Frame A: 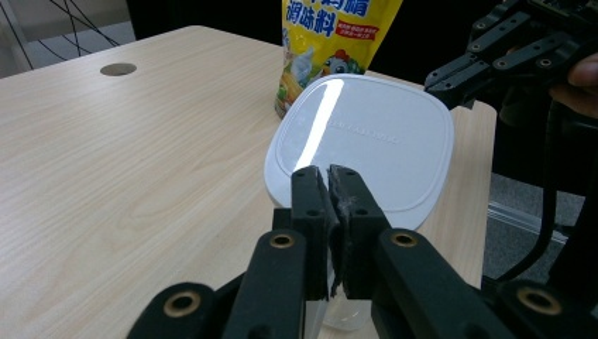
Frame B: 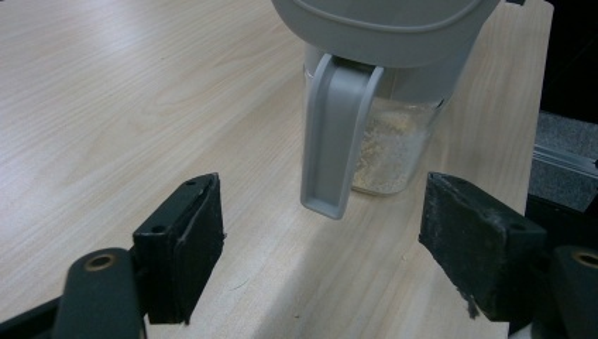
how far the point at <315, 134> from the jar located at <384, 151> I'd say 2.0 inches.
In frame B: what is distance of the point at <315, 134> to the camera Looks like 4.8 inches.
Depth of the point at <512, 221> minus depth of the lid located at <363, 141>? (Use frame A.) 36.6 inches more distance.
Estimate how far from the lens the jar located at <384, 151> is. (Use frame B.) I'd estimate 6.1 inches.
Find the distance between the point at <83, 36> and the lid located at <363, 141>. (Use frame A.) I'd say 67.7 inches.
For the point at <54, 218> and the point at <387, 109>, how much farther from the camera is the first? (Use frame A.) 2.9 inches, approximately.
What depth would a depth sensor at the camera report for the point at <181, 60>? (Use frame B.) Somewhere near 11.3 inches.
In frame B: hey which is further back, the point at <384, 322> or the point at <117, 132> That's the point at <117, 132>.
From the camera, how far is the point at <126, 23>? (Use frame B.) Its depth is about 13.4 inches.
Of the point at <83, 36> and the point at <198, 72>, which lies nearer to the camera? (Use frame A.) Looks like the point at <198, 72>.
